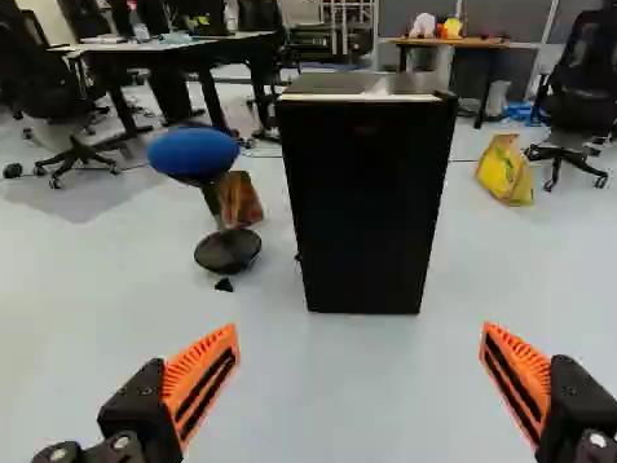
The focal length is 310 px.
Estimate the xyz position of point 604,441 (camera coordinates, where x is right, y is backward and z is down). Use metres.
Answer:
(0.100, -0.082, 0.071)

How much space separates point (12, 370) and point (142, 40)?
78.97 inches

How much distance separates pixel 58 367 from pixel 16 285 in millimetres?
660

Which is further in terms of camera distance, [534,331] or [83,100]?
[83,100]

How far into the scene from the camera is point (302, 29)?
548.5cm

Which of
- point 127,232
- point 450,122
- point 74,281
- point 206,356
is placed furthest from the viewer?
point 127,232

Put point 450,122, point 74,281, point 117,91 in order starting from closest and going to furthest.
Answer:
point 450,122 → point 74,281 → point 117,91

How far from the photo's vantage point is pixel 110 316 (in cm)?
135.1

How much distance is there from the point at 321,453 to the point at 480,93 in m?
3.579

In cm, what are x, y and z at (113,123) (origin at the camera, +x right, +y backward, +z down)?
(-201.0, -370.3, -110.6)

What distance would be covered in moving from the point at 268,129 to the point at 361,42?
11.997 feet

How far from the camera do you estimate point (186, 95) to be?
3.686 m

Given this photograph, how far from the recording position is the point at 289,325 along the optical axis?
46.76 inches

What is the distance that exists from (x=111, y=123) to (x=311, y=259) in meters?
3.537

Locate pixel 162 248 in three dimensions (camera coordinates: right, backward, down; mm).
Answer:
(-730, -1703, 100)

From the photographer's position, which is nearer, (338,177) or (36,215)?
(338,177)

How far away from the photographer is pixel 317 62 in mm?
5751

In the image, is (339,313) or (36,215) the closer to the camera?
(339,313)

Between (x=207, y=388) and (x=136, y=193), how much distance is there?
7.871ft

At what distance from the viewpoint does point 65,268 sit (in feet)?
5.444

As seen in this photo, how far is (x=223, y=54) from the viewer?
7.419 ft

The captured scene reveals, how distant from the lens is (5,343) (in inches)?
50.84

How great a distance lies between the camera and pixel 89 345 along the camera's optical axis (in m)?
1.235
